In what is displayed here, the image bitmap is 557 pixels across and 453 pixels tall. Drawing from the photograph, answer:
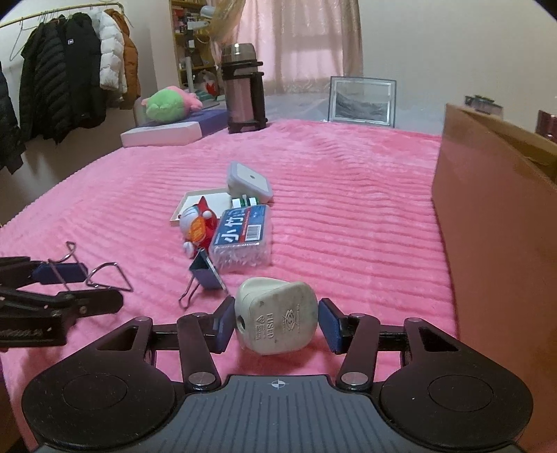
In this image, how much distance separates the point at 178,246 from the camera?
0.29 meters

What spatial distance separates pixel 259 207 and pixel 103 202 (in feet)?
1.14

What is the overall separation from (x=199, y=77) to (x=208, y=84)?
0.353 feet

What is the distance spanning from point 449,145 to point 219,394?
0.986 feet

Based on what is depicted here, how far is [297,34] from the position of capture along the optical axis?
1.60 m

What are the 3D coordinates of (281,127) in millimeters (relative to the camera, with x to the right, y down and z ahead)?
(13, -315, 681)

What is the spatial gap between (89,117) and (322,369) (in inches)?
52.89

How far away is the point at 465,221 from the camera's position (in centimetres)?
17.2

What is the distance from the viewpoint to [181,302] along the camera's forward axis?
0.707ft

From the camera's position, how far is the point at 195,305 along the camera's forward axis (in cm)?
21.2

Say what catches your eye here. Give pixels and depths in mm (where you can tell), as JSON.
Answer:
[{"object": "grey-lidded container", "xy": [249, 181], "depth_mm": 328}, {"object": "white fused plug", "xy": [278, 314], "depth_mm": 123}, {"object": "wire rack", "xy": [108, 279]}, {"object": "brown cardboard box", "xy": [494, 227], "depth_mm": 120}]

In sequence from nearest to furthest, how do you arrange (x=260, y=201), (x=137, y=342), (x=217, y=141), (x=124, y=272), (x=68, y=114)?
(x=137, y=342), (x=124, y=272), (x=260, y=201), (x=217, y=141), (x=68, y=114)

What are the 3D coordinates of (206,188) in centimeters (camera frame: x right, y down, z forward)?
(-11.4, -8.4, 41.2)

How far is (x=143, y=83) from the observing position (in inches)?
58.77

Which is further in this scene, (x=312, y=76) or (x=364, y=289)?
(x=312, y=76)

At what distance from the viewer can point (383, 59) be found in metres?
0.97

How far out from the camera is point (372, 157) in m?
0.44

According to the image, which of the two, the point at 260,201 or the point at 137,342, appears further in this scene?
the point at 260,201
